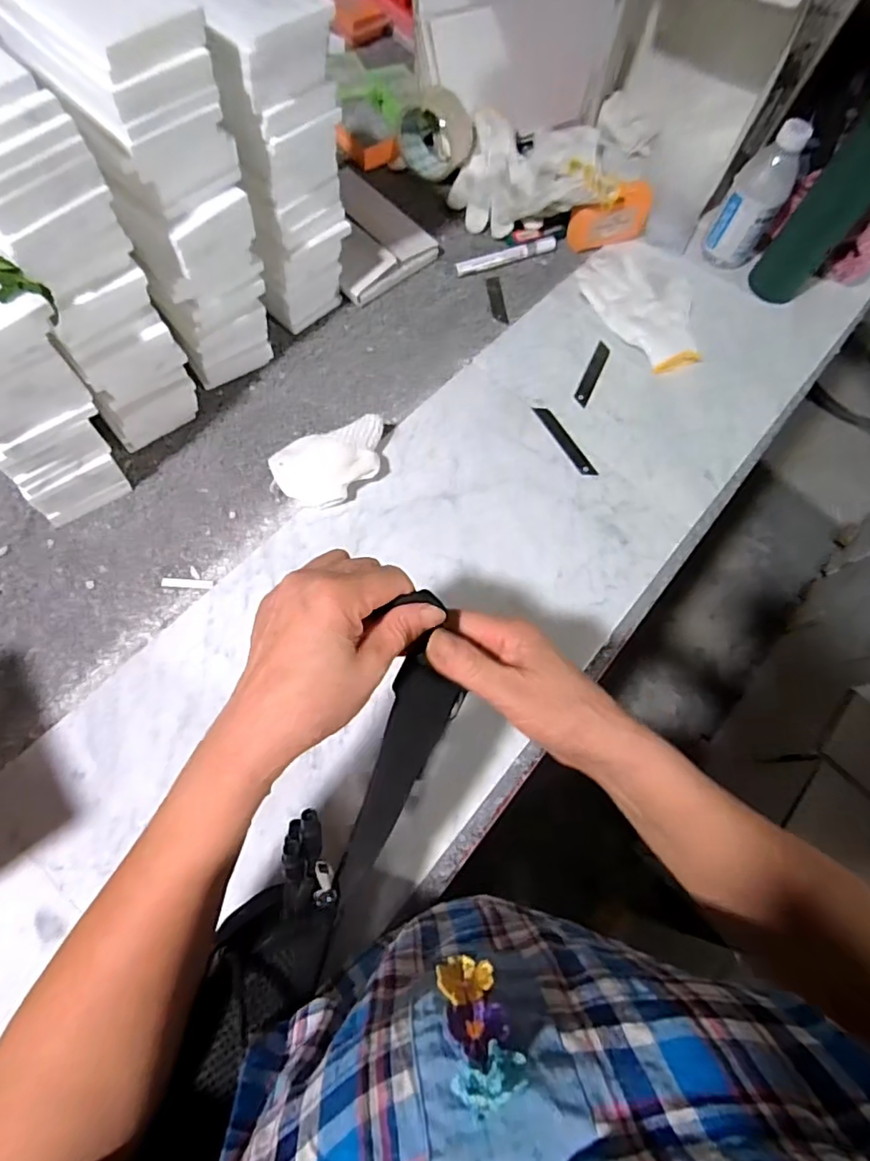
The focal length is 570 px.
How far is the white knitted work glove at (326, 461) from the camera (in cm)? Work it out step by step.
Opposite edges: (268, 465), (384, 424)
True size across the view ≈ 12.3 cm
Size in the image = sqrt((384 - 268)^2 + (465 - 424)^2) = 123 px
Depth = focal length * true size / size in the image = 570 * 12.3 / 123 = 57.0 cm
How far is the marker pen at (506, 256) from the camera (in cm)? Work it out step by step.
Opposite edges: (456, 272), (557, 241)
True size across the view ≈ 13.5 cm
Size in the image = sqrt((557 - 456)^2 + (272 - 241)^2) = 106 px
Depth = focal length * true size / size in the image = 570 * 13.5 / 106 = 72.6 cm
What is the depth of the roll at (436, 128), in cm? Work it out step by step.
Opposite edges: (436, 85), (436, 183)
True size across the view ≈ 13.0 cm
Size in the image = 183 - 85 = 98 px
Depth = focal length * true size / size in the image = 570 * 13.0 / 98 = 75.6 cm
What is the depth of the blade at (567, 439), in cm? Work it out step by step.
Opposite edges: (538, 406), (591, 476)
True size across the view ≈ 9.6 cm
Size in the image = sqrt((591 - 538)^2 + (476 - 406)^2) = 88 px
Depth = focal length * true size / size in the image = 570 * 9.6 / 88 = 62.2 cm
